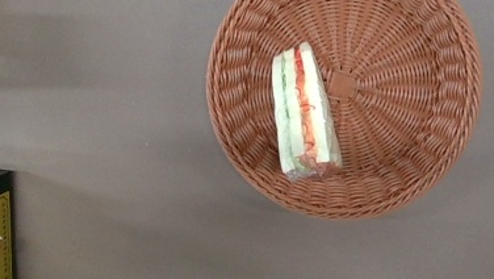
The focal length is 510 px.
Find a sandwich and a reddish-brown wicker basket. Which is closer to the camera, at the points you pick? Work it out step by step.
Sandwich: at (309, 145), depth ≈ 49.5 cm
Reddish-brown wicker basket: at (390, 36), depth ≈ 56.8 cm
Comparison: 49.5 < 56.8
Closer to the camera: sandwich
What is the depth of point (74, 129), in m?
0.629
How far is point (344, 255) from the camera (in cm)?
64.5
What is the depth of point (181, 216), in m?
0.645
